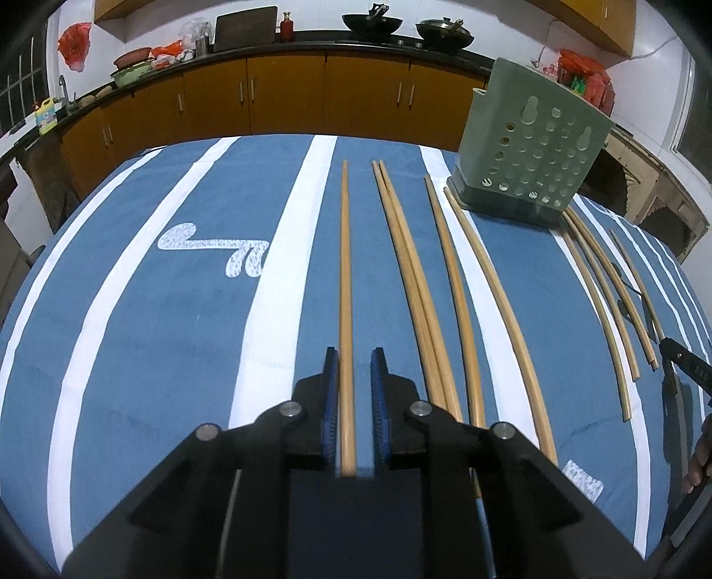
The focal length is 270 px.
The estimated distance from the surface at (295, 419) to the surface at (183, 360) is 3 in.
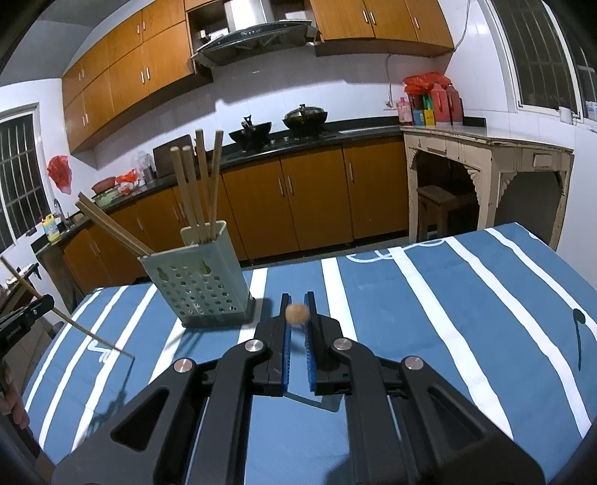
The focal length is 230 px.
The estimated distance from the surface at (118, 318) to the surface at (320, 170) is 50 in.
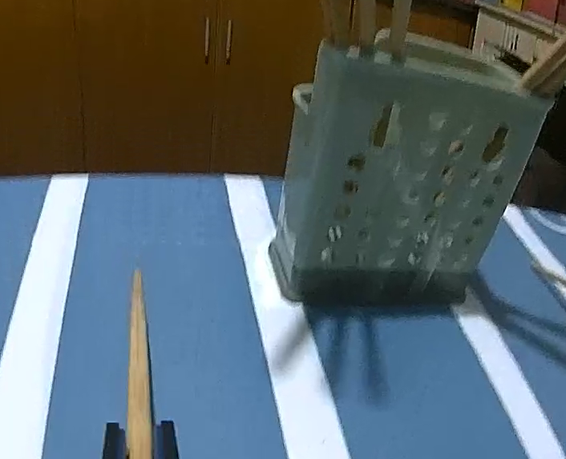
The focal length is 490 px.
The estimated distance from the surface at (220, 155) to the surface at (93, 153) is 15 in.
